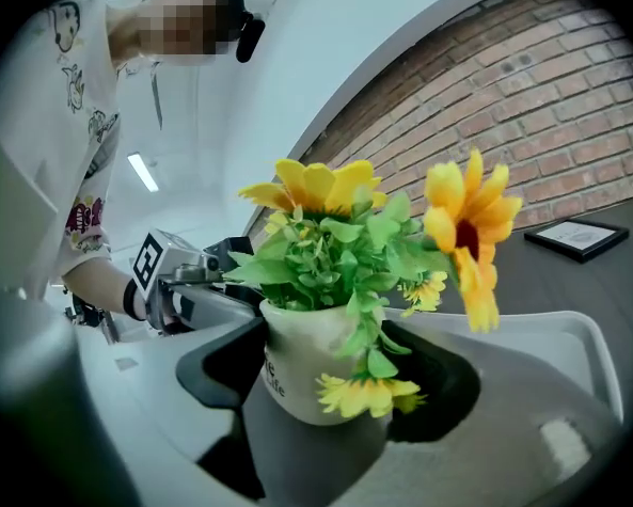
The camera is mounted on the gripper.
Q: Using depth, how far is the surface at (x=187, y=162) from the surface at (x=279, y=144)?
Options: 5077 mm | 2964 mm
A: 2964 mm
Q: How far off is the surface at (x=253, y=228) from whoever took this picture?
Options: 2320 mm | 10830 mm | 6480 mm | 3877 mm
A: 2320 mm
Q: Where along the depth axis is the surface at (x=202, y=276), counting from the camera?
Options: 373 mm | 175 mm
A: 175 mm
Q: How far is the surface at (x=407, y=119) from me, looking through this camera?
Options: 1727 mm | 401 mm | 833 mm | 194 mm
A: 401 mm
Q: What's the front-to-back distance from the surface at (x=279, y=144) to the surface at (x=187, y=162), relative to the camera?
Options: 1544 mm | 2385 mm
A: 1544 mm
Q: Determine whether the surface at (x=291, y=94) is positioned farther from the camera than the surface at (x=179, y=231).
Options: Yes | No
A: No
